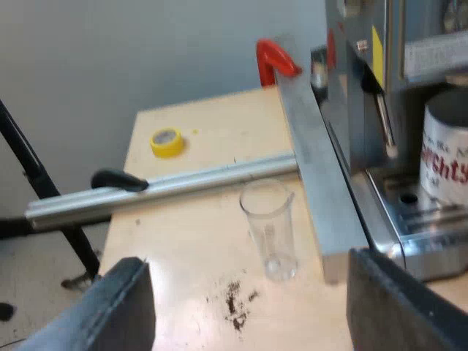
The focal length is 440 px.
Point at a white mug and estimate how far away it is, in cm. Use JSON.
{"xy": [447, 157], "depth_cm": 44.3}
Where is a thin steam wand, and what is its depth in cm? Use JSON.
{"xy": [382, 121], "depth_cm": 49.4}
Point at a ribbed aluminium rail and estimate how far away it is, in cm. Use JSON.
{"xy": [168, 187], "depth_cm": 64.5}
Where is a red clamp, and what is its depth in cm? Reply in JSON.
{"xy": [274, 61], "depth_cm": 80.3}
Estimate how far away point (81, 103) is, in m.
1.07
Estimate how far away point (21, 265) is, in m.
1.80
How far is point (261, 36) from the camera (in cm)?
90.6
